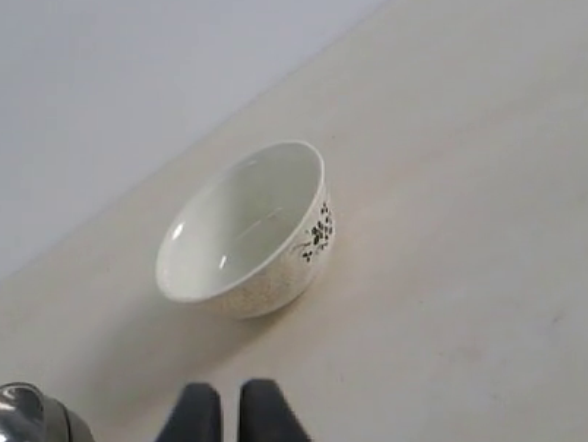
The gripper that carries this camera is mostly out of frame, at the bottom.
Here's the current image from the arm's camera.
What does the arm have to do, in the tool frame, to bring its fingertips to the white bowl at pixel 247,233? right 0.016 metres, then down 0.094 metres, then forward 0.359 metres
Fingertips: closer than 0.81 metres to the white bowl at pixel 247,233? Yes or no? yes
